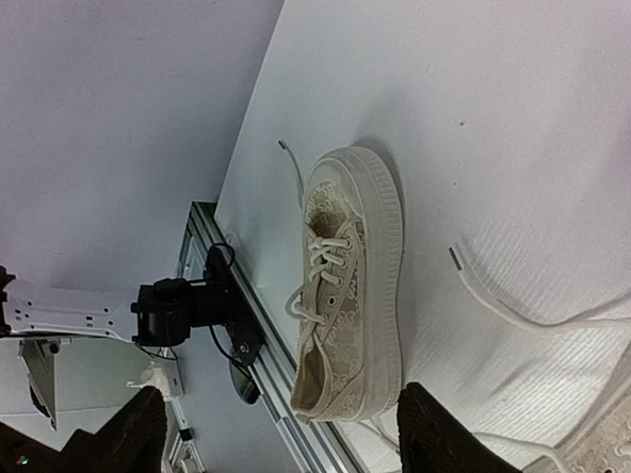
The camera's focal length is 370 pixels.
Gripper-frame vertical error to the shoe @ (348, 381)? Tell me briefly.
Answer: Move 149 millimetres down.
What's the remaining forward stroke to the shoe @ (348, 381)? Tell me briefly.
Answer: 122 millimetres from the fingertips.
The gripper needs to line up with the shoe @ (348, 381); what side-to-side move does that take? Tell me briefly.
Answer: Should be 50 millimetres to the right.
